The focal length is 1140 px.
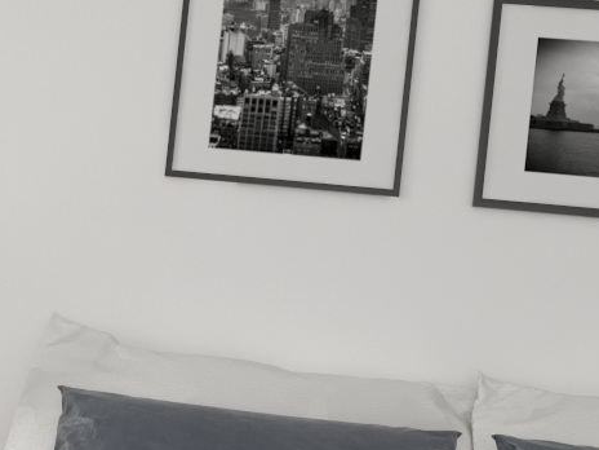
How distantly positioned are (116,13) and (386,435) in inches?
48.0

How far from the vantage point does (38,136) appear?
2.72 meters

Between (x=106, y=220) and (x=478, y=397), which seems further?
(x=106, y=220)

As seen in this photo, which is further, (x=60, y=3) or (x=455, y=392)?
(x=60, y=3)

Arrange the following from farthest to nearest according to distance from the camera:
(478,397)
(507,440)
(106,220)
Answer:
(106,220)
(478,397)
(507,440)

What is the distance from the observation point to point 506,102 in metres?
2.71

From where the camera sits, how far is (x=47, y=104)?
2.73 metres

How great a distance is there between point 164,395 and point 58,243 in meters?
0.55

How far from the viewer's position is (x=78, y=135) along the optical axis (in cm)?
272

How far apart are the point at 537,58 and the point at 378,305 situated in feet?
2.17

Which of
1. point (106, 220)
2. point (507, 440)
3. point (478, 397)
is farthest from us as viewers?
point (106, 220)

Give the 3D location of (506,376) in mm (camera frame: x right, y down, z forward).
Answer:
(468, 347, 2656)

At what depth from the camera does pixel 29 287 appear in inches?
106

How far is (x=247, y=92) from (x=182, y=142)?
0.62ft

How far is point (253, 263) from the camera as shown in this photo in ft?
8.81

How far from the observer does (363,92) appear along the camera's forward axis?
8.91ft

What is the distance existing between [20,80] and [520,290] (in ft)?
4.18

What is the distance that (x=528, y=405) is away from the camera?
2488mm

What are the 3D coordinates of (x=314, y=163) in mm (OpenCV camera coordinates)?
(32, -141, 2701)

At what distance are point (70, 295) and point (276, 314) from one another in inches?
19.4

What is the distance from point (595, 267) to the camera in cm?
268

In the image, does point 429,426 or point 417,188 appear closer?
point 429,426

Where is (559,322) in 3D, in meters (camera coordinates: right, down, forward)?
(0.58, 0.22, 2.67)
